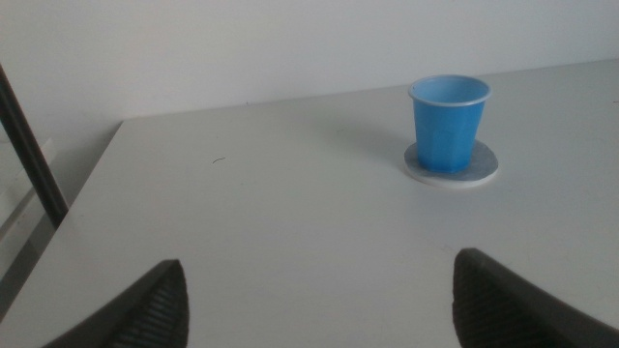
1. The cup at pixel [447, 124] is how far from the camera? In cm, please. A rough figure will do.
Around 40 cm.
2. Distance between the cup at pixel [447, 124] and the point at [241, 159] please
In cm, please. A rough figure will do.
That's roughly 24 cm.
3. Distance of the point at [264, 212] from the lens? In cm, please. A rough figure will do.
42 cm.
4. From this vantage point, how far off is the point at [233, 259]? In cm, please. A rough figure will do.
Close to 37 cm.
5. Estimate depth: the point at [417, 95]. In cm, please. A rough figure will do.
About 42 cm.
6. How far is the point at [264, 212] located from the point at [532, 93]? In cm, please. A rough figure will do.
Estimated: 42 cm.
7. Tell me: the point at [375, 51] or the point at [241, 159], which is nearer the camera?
the point at [241, 159]
